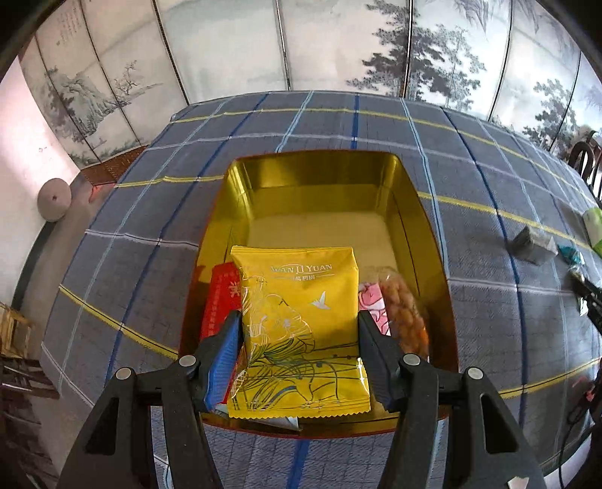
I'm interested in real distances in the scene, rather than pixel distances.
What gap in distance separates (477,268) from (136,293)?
36.0 centimetres

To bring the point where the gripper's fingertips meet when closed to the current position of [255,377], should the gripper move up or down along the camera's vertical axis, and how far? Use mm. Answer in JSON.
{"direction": "down", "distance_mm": 23}

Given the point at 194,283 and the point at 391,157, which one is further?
the point at 391,157

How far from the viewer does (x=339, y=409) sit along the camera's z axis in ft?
0.315

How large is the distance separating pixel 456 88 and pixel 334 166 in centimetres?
96.4

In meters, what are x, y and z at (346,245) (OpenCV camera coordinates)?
(0.043, -0.009, 0.212)

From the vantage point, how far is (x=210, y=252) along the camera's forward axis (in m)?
0.178

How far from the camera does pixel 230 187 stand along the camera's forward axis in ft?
0.718

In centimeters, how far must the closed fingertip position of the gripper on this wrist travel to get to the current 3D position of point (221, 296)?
5.6

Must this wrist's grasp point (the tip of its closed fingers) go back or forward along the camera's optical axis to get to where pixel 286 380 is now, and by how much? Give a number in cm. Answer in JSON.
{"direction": "back", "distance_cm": 3.2}

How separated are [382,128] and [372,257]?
0.252m

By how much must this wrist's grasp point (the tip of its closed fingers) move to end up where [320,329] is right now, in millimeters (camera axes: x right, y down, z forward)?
(10, 0, -25)

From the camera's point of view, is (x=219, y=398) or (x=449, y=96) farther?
(x=449, y=96)

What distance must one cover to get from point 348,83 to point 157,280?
974 millimetres

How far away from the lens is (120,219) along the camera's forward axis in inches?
10.74

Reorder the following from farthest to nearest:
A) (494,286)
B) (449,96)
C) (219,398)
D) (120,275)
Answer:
(449,96) > (120,275) > (494,286) > (219,398)

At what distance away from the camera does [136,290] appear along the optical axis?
0.676 ft

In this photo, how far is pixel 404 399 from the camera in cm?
6.0

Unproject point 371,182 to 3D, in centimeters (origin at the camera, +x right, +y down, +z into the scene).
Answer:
(8.0, -8.2, 24.2)

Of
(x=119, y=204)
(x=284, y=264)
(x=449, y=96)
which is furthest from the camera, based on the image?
(x=449, y=96)

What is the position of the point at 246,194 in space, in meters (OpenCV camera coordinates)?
(-0.061, -0.069, 0.251)

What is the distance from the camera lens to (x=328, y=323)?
10.7 centimetres

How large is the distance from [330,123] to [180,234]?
285mm

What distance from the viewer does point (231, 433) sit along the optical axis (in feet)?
0.440

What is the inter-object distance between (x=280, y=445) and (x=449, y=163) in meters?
0.387

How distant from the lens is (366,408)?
97 mm
